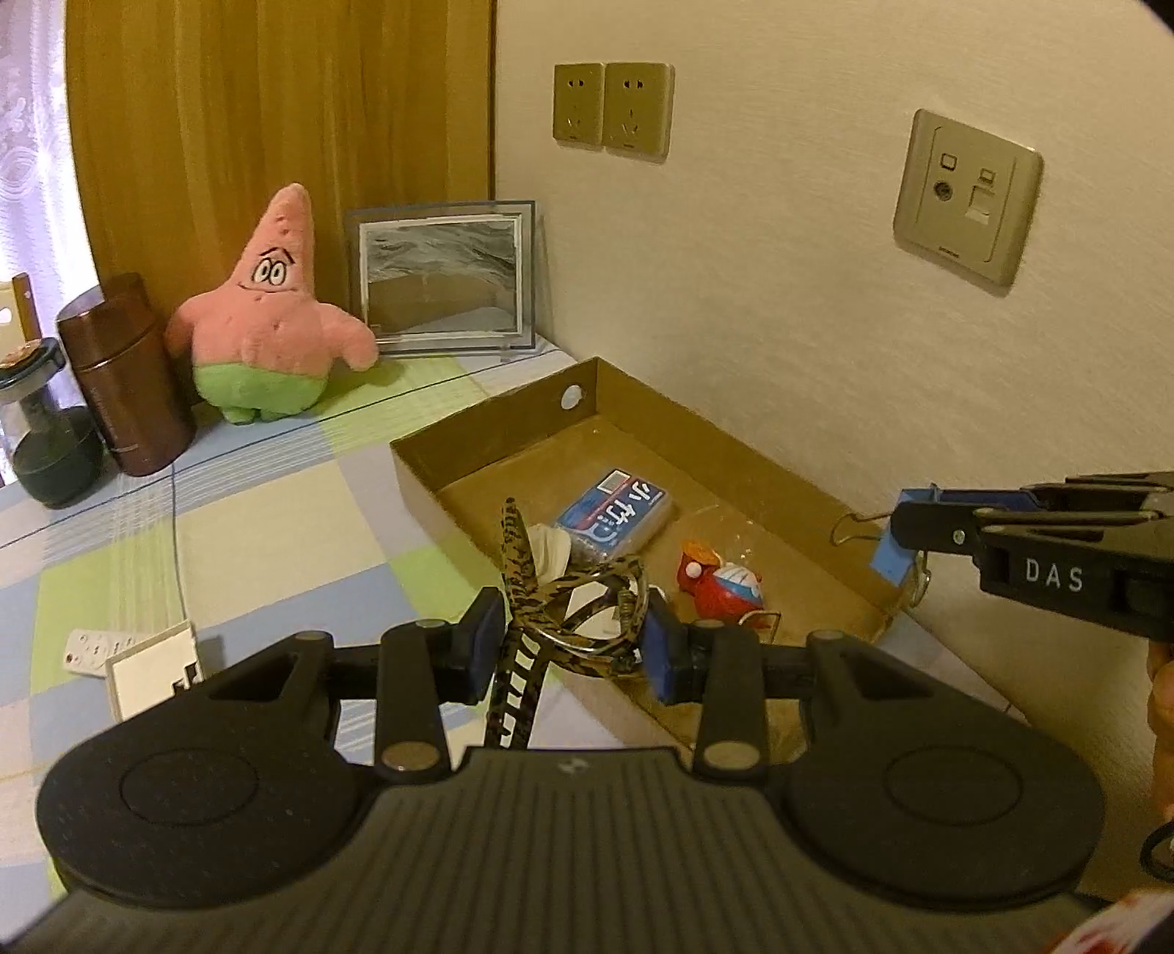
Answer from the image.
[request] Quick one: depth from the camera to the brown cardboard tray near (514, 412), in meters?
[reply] 0.462 m.
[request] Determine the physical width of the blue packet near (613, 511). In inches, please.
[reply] 2.3 in.
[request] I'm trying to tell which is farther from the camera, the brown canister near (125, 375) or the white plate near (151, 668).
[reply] The brown canister.
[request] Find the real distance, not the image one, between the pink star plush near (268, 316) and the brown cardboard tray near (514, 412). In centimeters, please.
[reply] 26.0 cm.
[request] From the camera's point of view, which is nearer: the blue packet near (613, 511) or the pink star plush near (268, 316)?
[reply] The blue packet.
